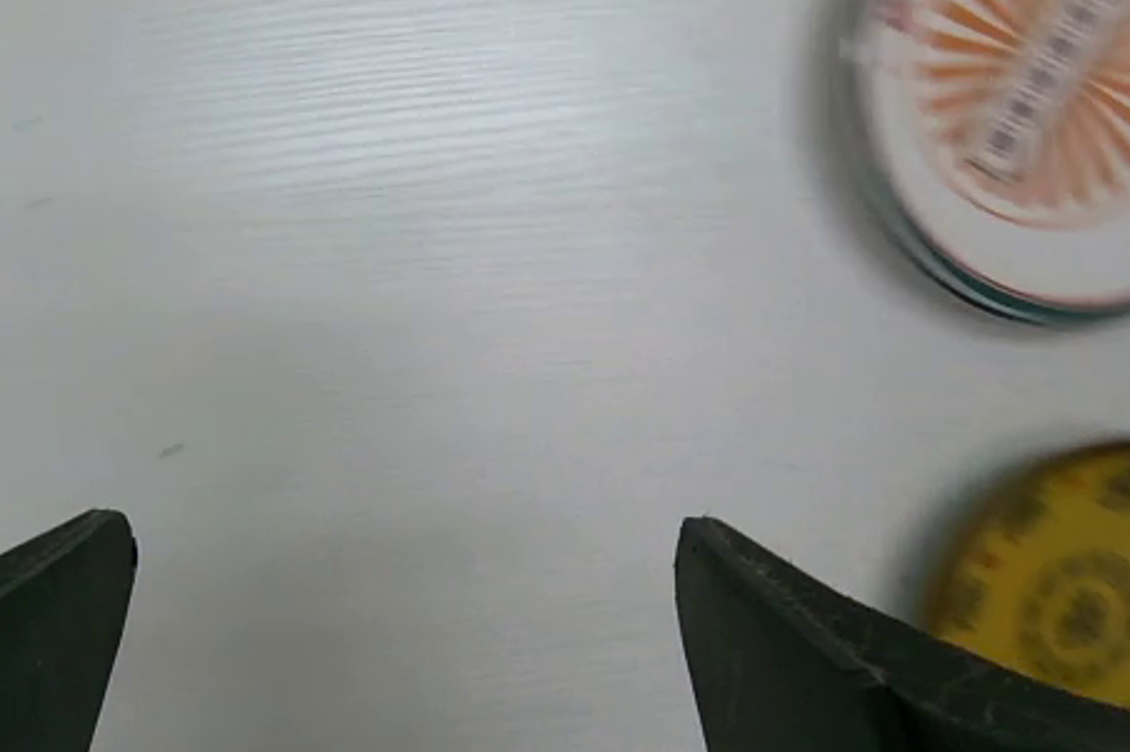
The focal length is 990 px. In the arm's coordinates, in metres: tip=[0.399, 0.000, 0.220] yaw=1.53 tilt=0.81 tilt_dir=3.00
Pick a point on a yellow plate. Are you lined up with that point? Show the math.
Yellow plate: pixel (1098, 578)
Going straight down, the gripper lands at: (364, 427)
Gap right in the image: about 0.280 m
Gap up in the image: about -0.058 m
Image right, in the arm's axes = (cos(yaw), sin(yaw)) = (cos(1.53), sin(1.53)) = (0.041, 0.999)
Image up, in the arm's axes = (-sin(yaw), cos(yaw)) = (-0.999, 0.041)
Move = gap right * image right + gap up * image up = 0.280 * (0.041, 0.999) + (-0.058) * (-0.999, 0.041) = (0.069, 0.277) m
New position = tip + move = (0.399, 0.000) + (0.069, 0.277) = (0.468, 0.277) m
Length of the move = sqrt(0.069^2 + 0.277^2) = 0.285 m
Lined up (within 0.02 m)? 0.285 >= 0.02, so no
